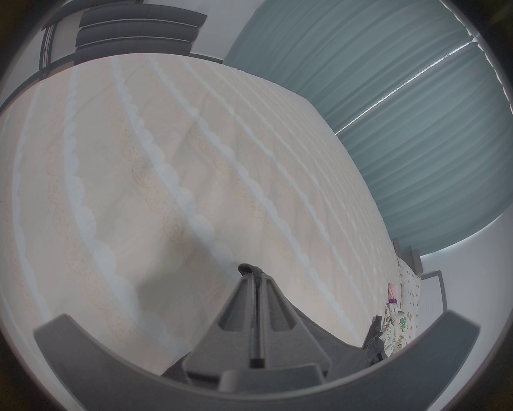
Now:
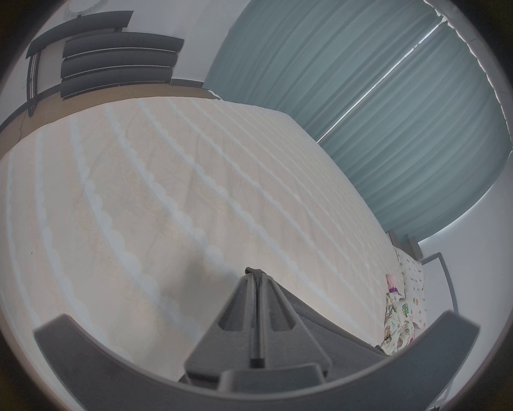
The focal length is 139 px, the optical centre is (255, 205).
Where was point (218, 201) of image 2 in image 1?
[220, 162]
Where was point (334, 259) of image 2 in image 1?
[346, 258]
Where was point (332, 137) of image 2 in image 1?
[351, 132]
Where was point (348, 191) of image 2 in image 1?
[362, 189]
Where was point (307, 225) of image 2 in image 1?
[323, 213]
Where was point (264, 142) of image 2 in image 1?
[282, 116]
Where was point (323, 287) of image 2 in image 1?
[333, 290]
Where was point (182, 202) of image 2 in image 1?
[172, 154]
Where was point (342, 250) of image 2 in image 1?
[354, 249]
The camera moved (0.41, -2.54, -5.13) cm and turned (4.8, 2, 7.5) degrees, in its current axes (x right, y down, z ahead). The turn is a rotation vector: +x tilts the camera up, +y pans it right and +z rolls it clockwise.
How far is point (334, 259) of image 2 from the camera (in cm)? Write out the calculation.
In image 1: (346, 258)
Lens distortion: too large to triangulate
Depth by eye ≈ 29.2 cm
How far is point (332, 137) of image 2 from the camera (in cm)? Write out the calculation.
In image 1: (351, 132)
Lens distortion: too large to triangulate
Depth by eye ≈ 111.7 cm
